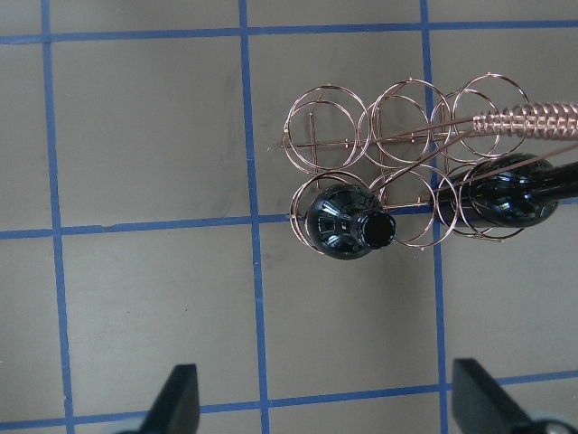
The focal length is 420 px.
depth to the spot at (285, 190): 53.8 cm.
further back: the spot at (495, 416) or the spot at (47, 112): The spot at (47, 112).
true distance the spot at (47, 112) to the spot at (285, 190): 31.0 cm.
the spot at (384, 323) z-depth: 55.2 cm.
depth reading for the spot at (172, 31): 52.2 cm.
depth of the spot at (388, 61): 54.5 cm.
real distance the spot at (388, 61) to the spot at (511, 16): 18.0 cm.
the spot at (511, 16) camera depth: 55.6 cm.
